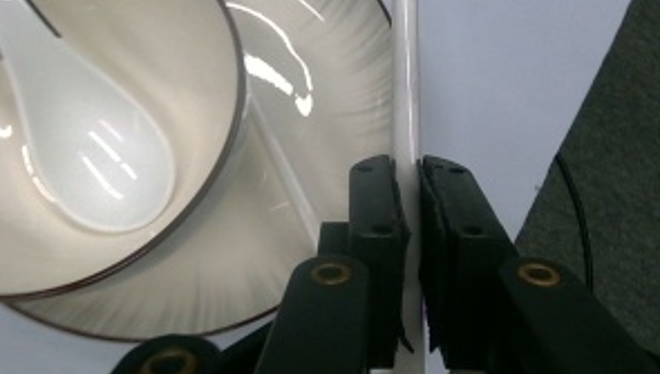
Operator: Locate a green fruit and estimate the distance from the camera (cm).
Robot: not found
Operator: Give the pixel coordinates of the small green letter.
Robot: no small green letter in view
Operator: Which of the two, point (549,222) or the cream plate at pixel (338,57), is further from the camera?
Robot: point (549,222)
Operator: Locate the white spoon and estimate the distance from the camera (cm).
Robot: (59,124), 17.1 cm
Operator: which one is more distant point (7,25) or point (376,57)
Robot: point (376,57)
